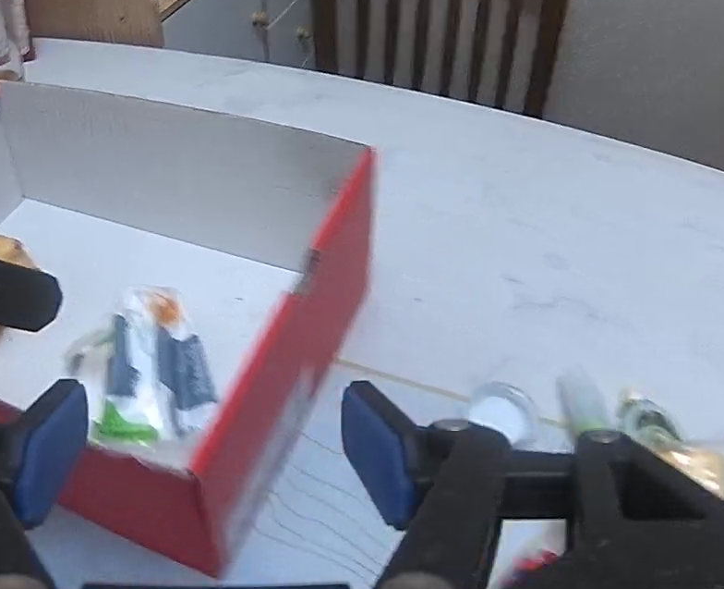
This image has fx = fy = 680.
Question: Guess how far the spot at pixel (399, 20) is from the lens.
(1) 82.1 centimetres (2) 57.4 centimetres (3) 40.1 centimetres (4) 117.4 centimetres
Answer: (4) 117.4 centimetres

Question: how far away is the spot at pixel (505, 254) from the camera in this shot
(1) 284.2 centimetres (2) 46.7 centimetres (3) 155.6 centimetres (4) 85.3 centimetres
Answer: (2) 46.7 centimetres

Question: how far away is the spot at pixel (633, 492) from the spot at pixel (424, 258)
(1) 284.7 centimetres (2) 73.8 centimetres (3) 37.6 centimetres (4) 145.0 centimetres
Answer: (3) 37.6 centimetres

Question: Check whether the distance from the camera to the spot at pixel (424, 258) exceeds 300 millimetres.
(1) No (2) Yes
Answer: (2) Yes

